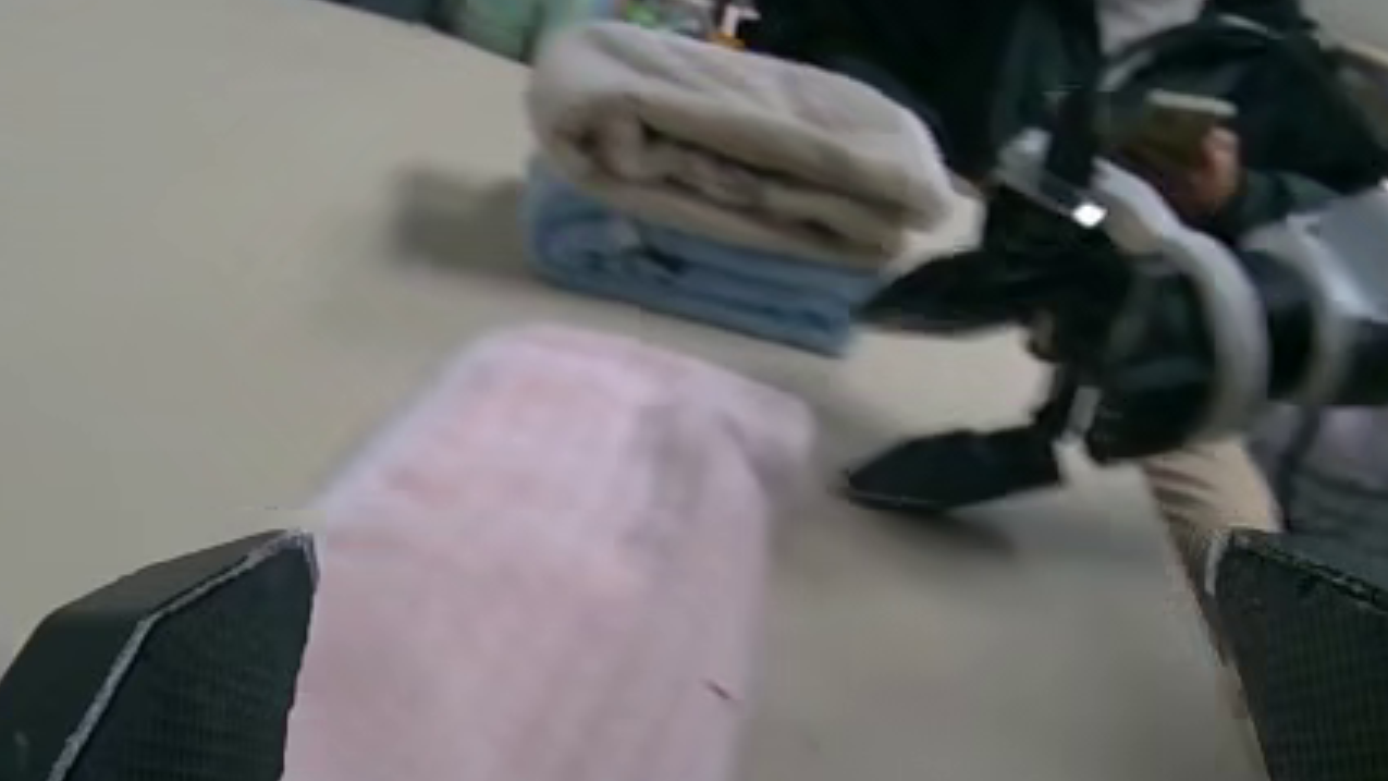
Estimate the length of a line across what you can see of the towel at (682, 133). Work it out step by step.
True span ≈ 16.6 cm
Opposite edges: (526, 98), (953, 196)
Span in pixels = sqrt((953 - 526)^2 + (196 - 98)^2) = 438 px
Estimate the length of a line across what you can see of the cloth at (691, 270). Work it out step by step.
True span ≈ 3.2 cm
Opposite edges: (678, 315), (702, 236)
Span in pixels = sqrt((702 - 678)^2 + (315 - 236)^2) = 83 px
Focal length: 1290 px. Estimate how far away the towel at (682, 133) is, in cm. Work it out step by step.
Depth = focal length * true span / span in pixels = 1290 * 16.6 / 438 = 48.9 cm
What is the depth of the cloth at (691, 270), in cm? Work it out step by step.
Depth = focal length * true span / span in pixels = 1290 * 3.2 / 83 = 49.7 cm
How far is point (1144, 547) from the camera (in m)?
0.427
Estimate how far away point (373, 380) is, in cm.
38.6
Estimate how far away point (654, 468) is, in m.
0.377
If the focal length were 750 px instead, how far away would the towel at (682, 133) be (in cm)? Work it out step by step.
Depth = focal length * true span / span in pixels = 750 * 16.6 / 438 = 28.4 cm
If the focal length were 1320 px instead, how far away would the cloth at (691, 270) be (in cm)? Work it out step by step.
Depth = focal length * true span / span in pixels = 1320 * 3.2 / 83 = 50.9 cm
